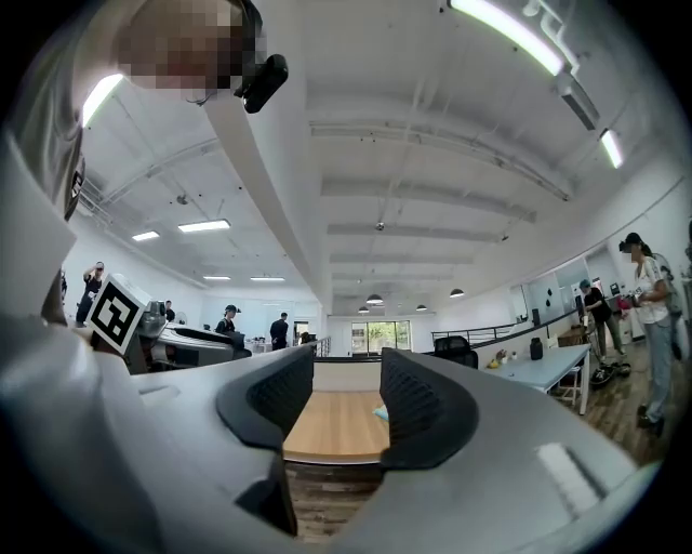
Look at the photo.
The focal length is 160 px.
Find the distance between the spot at (380,412) and the table at (329,421).
Answer: approx. 29.4cm
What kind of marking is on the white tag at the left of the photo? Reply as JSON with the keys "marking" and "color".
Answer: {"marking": "blocky square code", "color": "black"}
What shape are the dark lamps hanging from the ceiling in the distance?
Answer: They are dome-shaped.
depth of the spot at pixel (396,224)
Answer: approx. 393.9cm
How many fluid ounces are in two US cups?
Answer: 16 fluid ounces
How far back from the lens is the spot at pixel (416,158)?
Answer: approx. 214.6cm
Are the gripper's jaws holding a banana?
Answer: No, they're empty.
What's the z-distance of the spot at pixel (374,394) from the camera?
Answer: approx. 108.5cm
